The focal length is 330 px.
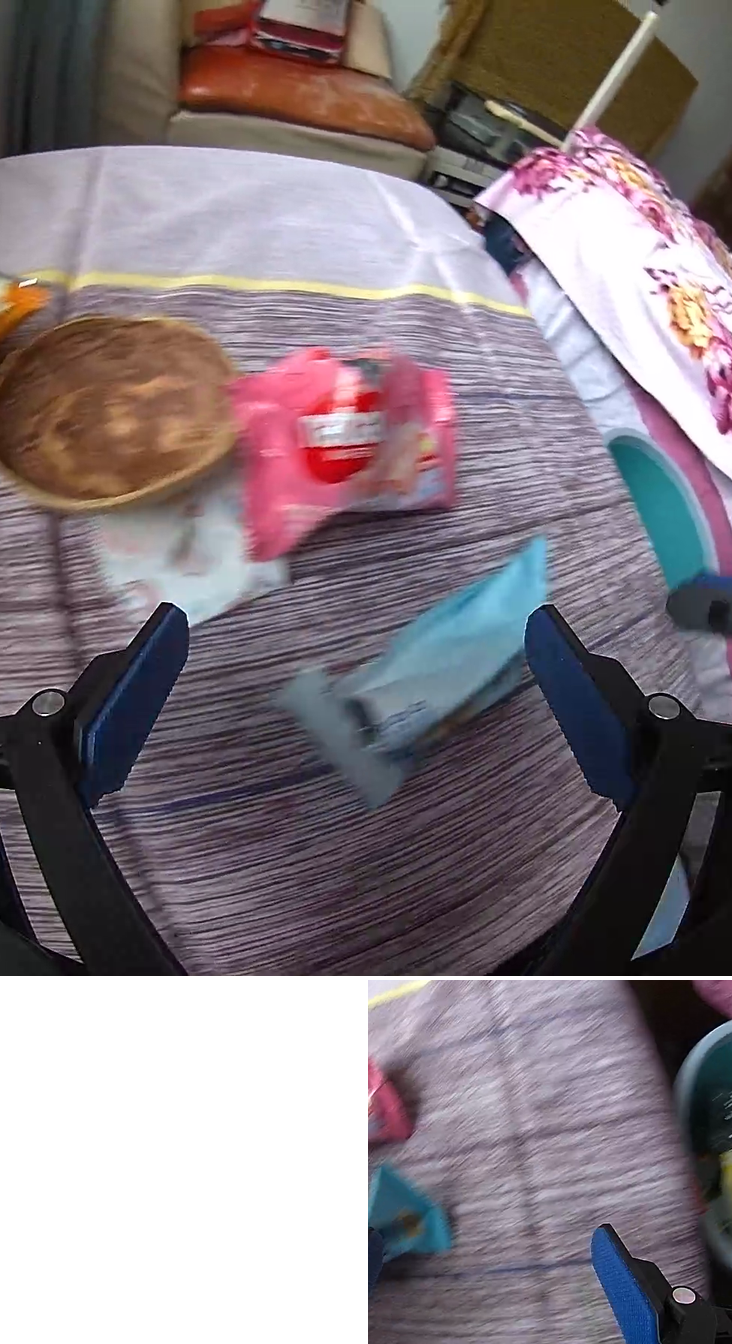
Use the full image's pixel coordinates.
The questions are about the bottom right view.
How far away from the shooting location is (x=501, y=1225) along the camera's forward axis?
0.189 m

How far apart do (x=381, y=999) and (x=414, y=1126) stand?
15.0cm

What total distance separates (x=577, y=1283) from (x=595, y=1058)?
5.40 inches

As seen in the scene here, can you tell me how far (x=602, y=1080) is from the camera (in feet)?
0.657

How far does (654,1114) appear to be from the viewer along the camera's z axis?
193 millimetres

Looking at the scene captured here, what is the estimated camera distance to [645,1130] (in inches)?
7.44

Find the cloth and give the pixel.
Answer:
(520, 1100)

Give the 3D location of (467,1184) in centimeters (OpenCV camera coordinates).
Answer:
(-5.1, 1.4, 19.8)

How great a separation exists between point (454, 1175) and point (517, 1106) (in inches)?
2.32

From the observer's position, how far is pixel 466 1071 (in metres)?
0.217

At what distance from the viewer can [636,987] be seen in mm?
843

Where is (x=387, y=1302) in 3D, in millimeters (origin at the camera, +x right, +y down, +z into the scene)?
(-105, 96, 186)

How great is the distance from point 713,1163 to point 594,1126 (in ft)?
0.720

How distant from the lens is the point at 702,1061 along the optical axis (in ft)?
0.820

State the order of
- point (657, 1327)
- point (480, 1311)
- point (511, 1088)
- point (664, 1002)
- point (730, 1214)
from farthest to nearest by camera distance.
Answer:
point (664, 1002), point (730, 1214), point (511, 1088), point (480, 1311), point (657, 1327)

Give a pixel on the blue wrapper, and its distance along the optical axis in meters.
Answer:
[398, 1218], 0.174 meters

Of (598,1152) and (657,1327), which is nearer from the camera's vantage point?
(657,1327)

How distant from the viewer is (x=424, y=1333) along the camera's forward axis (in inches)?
7.02

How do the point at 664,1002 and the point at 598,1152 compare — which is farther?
the point at 664,1002
